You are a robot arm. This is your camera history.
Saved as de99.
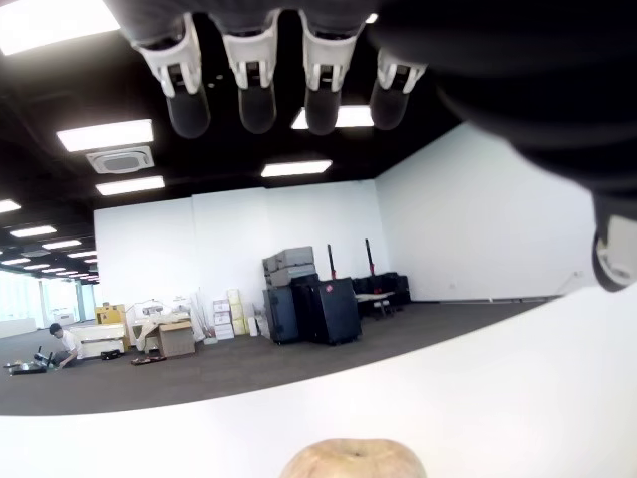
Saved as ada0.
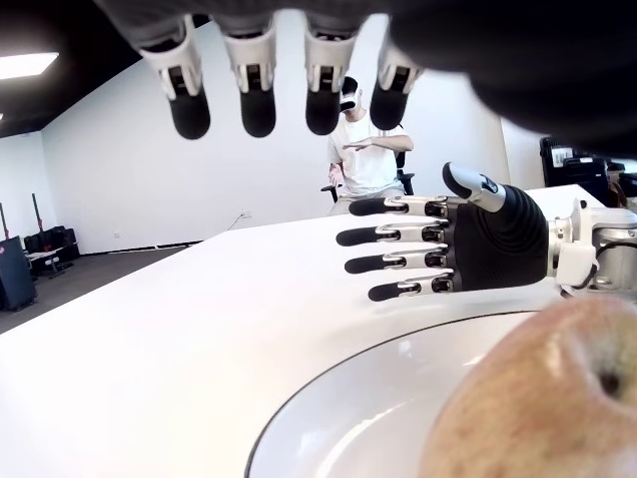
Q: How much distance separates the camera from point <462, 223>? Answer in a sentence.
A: Relative to the camera, point <462, 223> sits at a depth of 250 mm.
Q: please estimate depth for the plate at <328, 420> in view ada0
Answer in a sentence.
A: The plate at <328, 420> in view ada0 lies at roughly 166 mm from the camera.
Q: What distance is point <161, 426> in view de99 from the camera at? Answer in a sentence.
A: From where the picture was taken, point <161, 426> in view de99 is about 464 mm away.
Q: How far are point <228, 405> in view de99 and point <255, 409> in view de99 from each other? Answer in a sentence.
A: A string stretched from point <228, 405> in view de99 to point <255, 409> in view de99 would measure 53 mm.
